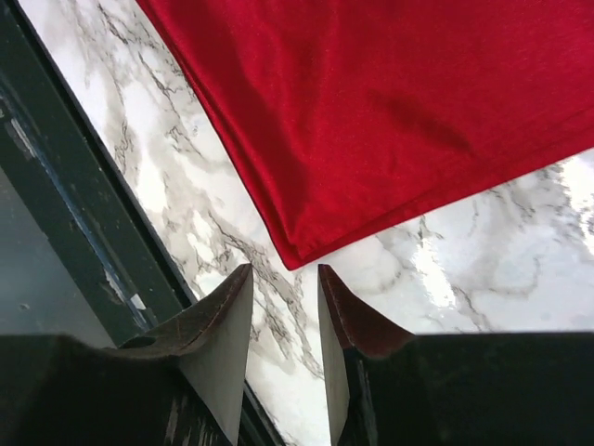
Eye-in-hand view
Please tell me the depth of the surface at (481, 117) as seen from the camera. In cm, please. 16.4 cm
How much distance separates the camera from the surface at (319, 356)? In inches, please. 10.6 in
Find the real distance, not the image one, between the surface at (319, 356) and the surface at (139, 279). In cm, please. 17.5 cm
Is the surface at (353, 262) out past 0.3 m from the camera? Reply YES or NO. NO
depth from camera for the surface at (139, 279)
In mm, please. 326 mm
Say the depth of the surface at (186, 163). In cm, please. 25.3 cm
